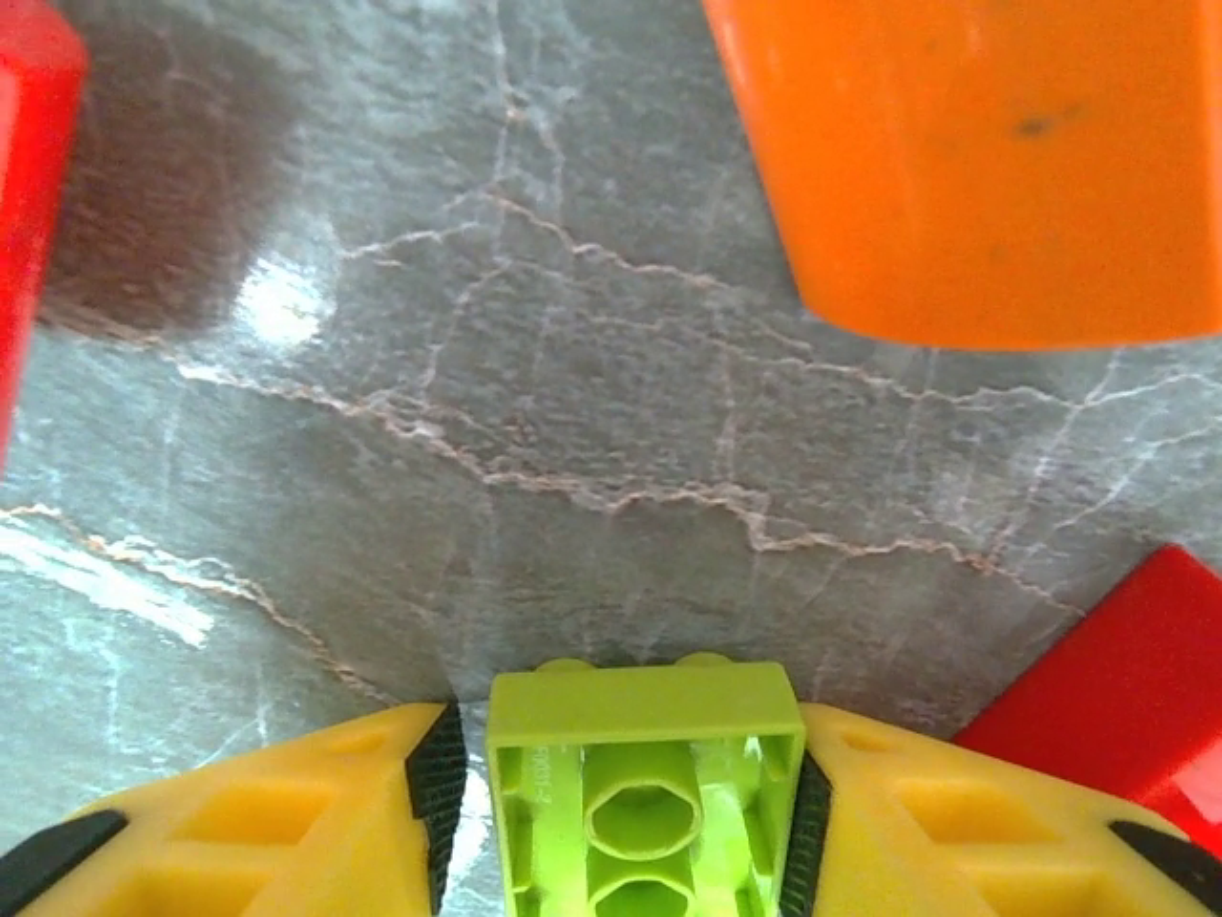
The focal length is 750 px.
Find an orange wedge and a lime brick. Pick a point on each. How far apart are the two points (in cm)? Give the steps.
Orange wedge: pixel (974, 172), depth ≈ 4.3 cm
Lime brick: pixel (644, 765), depth ≈ 7.9 cm
Difference across the image ≈ 5.1 cm
Depth difference = 7.9 - 4.3 = 3.6 cm
Distance = sqrt(difference across the image^2 + depth difference^2) = sqrt(5.1^2 + 3.6^2) = 6.2 cm
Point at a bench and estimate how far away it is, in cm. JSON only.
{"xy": [575, 421], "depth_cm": 7.2}
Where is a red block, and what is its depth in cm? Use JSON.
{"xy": [1116, 667], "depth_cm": 8.1}
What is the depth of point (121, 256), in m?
0.063
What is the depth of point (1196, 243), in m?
0.038
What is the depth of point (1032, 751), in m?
0.084
